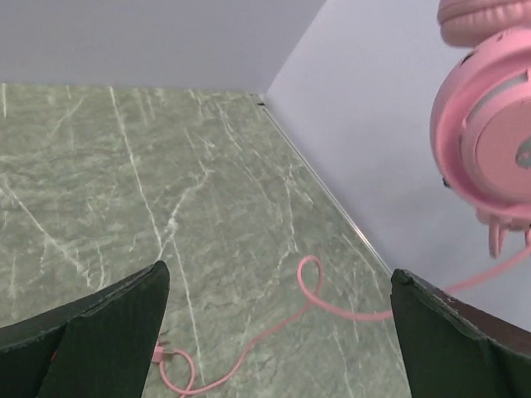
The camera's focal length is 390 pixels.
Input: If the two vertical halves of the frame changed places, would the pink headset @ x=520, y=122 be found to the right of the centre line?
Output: no
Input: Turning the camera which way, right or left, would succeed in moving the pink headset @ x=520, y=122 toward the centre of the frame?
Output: right
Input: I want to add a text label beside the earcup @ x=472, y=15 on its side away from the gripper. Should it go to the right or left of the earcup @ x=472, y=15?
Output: right
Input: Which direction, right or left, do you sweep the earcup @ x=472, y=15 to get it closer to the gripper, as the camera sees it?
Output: left
